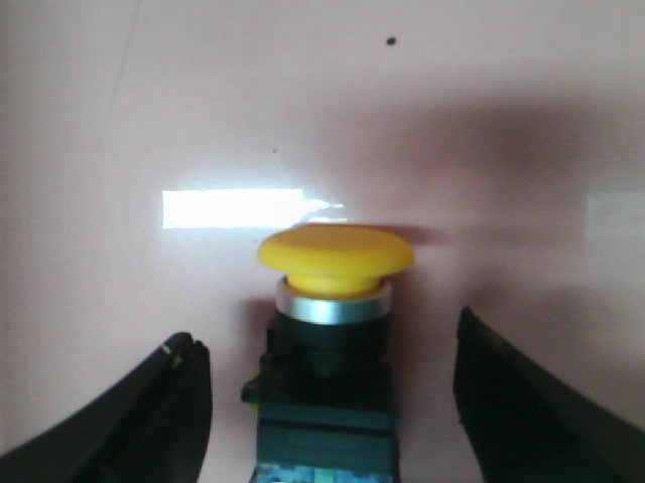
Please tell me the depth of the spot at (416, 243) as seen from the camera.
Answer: 146mm or so.
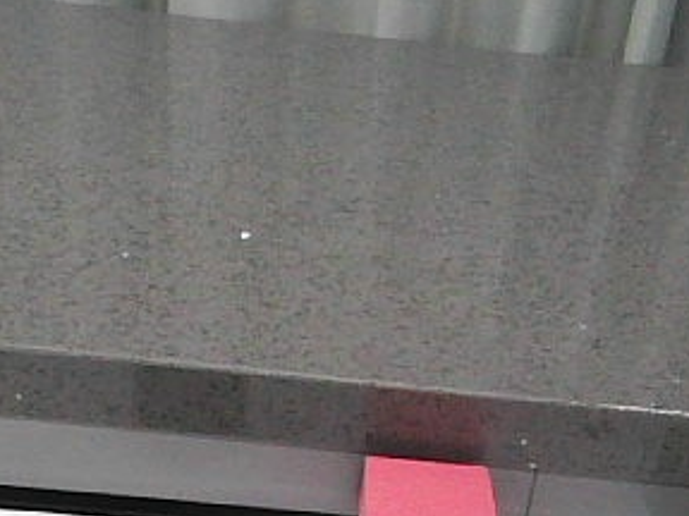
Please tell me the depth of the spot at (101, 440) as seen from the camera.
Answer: 573mm or so.
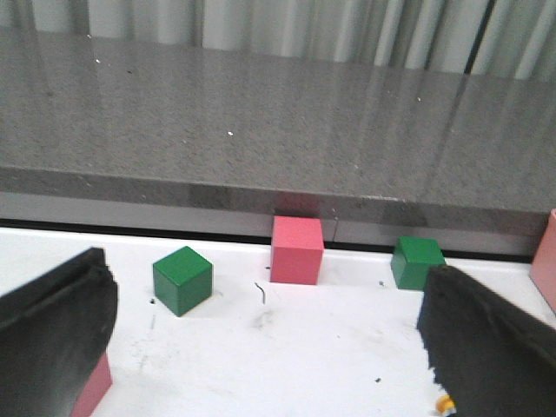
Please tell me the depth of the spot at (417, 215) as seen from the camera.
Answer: 551mm or so.
